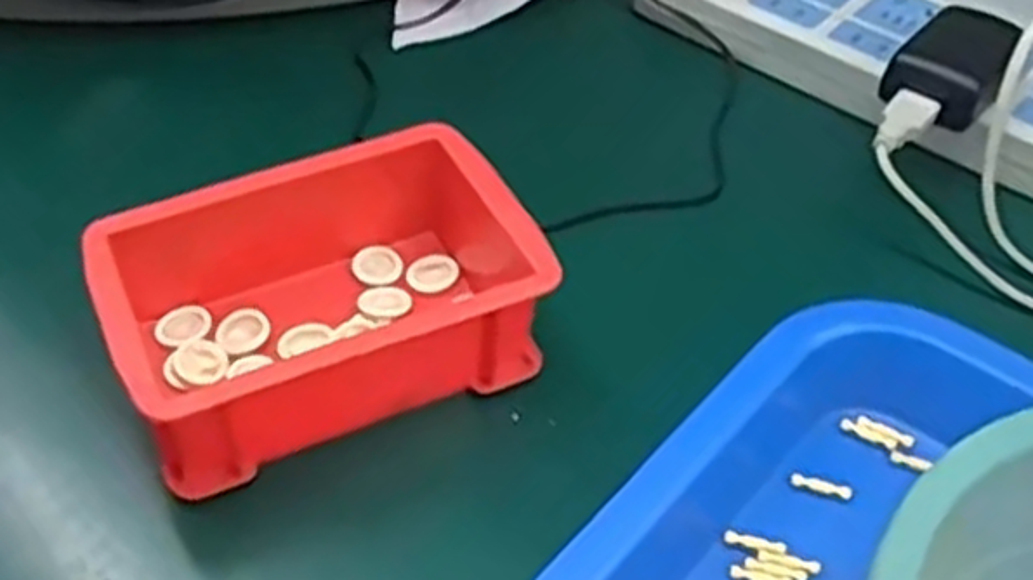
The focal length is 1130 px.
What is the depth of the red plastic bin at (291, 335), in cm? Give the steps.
Endpoints: (117, 377), (540, 224)
Real size: about 16.3 cm
Apparent size = sqrt((540 - 117)^2 + (377 - 224)^2) = 450 px
Depth = focal length * real size / apparent size = 1130 * 16.3 / 450 = 40.9 cm
